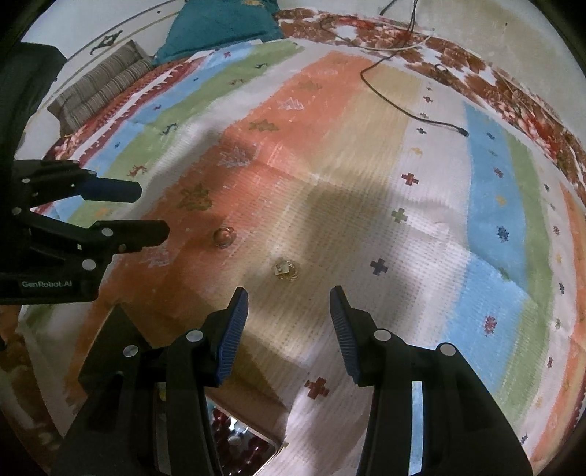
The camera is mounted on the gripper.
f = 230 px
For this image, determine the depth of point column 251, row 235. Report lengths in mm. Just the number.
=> 204
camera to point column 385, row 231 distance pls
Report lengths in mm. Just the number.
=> 197
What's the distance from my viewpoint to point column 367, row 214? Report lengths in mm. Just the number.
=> 206
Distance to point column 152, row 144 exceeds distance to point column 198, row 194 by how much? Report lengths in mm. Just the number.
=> 49
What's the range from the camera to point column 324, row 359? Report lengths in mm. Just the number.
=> 156
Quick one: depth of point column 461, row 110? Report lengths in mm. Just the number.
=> 290
